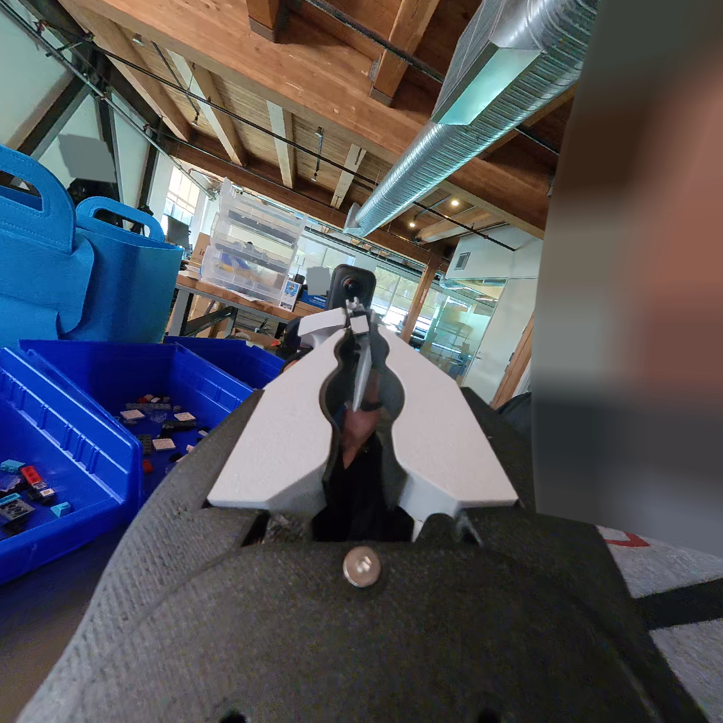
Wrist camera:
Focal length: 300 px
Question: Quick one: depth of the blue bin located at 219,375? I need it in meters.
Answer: It's 0.527 m away.

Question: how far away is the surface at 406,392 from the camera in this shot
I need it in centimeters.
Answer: I'd say 9.3 cm.

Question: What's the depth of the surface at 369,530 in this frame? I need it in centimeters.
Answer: Approximately 33.7 cm.

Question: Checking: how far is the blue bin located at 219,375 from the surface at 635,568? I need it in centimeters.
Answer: It's about 55.2 cm.

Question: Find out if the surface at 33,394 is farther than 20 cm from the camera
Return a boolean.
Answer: true

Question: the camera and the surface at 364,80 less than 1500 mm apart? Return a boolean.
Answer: false

